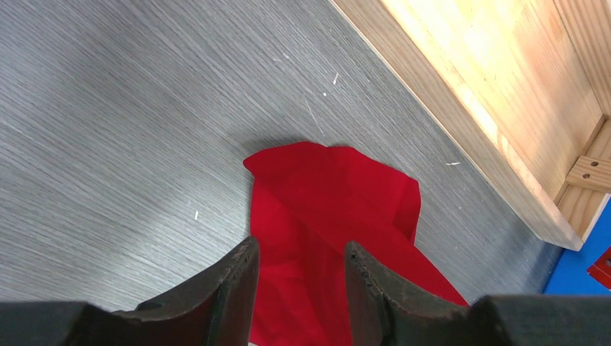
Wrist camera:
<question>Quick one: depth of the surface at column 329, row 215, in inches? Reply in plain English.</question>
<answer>In this image, the depth of the surface at column 329, row 215 is roughly 9.5 in.</answer>
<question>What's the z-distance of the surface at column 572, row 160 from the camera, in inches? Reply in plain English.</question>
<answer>The range from the camera to the surface at column 572, row 160 is 17.3 in.</answer>
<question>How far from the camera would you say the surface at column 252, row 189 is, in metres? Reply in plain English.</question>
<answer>In camera coordinates, the surface at column 252, row 189 has a depth of 0.263 m.</answer>
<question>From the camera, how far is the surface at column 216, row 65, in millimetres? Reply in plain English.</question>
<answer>The depth of the surface at column 216, row 65 is 228 mm.</answer>
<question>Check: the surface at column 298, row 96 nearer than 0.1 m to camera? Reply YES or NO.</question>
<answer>NO.</answer>
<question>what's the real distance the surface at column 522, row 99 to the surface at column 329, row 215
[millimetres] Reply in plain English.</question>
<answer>The vector from the surface at column 522, row 99 to the surface at column 329, row 215 has a length of 313 mm.</answer>
